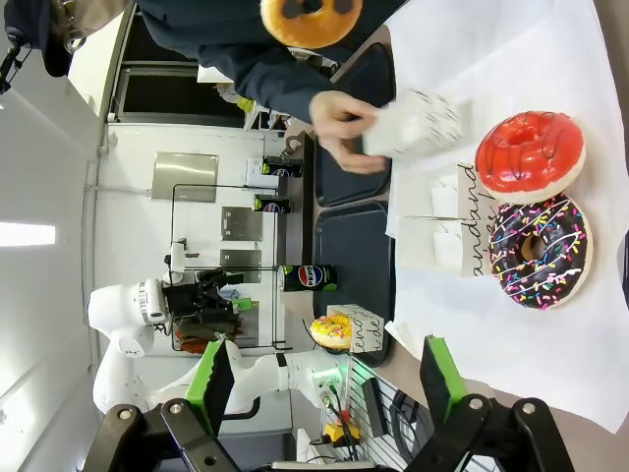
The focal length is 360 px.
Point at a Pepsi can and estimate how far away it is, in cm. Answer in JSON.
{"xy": [293, 277], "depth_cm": 69.6}
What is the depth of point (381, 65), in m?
0.530
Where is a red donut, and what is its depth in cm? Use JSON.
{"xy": [532, 156], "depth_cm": 20.0}
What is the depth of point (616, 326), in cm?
18.2
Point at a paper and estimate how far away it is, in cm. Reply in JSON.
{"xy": [503, 58], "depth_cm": 27.3}
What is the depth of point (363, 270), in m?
0.598
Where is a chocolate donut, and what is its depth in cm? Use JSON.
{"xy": [541, 282], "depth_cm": 22.1}
